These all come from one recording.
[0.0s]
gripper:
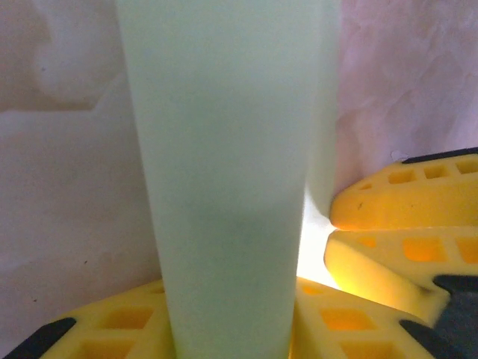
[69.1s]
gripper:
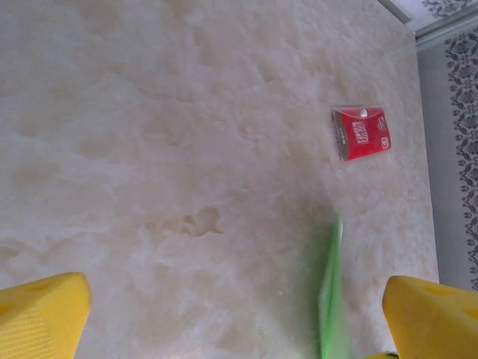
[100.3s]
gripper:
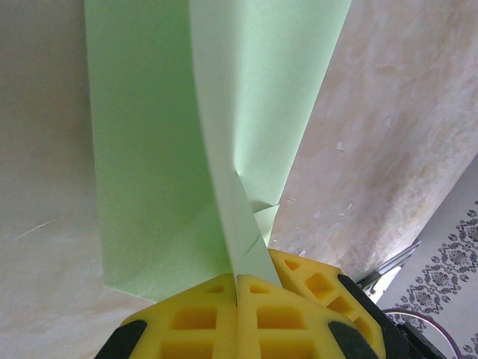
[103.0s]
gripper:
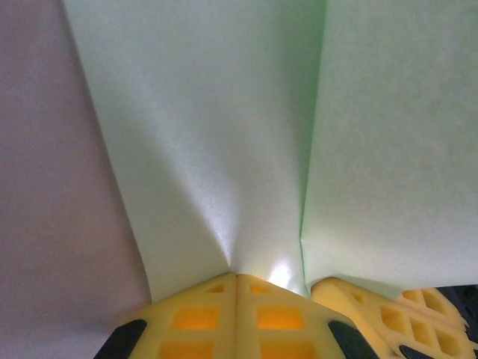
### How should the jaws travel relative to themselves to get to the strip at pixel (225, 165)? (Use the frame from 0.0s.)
Move the gripper 0 cm left, 5 cm up and 2 cm back.

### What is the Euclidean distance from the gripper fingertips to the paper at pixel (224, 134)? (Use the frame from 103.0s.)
About 5 cm from the paper at pixel (224, 134).

